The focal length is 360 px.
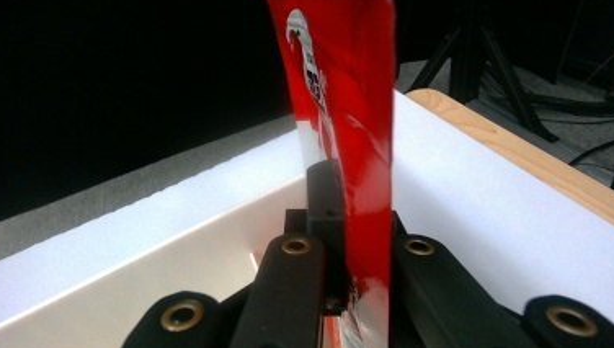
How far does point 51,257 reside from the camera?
1.052 ft

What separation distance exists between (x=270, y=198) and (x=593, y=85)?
1.370 meters

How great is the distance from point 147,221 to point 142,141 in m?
0.953

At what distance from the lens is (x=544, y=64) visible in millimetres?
1155

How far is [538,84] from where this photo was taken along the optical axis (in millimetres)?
1294

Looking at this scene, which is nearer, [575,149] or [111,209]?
[575,149]

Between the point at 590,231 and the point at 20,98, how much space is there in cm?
123.9

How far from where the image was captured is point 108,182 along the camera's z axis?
1448 millimetres

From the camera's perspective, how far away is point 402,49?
1.268 metres

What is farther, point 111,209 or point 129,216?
point 111,209

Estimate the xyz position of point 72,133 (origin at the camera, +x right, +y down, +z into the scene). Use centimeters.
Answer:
(-72.1, -12.6, 107.1)

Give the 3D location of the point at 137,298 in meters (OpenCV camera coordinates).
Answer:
(-0.094, 0.069, 0.194)

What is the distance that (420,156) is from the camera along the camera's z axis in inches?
12.94

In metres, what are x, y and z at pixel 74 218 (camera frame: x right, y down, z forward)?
(-0.894, 0.170, 1.336)

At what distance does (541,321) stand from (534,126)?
1.346m

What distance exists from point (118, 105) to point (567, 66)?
141.7cm

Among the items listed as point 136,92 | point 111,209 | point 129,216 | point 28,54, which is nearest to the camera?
point 129,216

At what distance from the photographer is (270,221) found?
0.206 meters

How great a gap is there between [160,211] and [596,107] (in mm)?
1433

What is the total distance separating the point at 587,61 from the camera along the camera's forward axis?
1.097 metres

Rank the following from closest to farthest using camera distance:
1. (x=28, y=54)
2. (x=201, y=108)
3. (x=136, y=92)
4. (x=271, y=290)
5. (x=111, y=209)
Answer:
(x=271, y=290), (x=28, y=54), (x=136, y=92), (x=201, y=108), (x=111, y=209)

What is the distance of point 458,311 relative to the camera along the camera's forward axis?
0.188ft

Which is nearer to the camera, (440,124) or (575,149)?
(440,124)
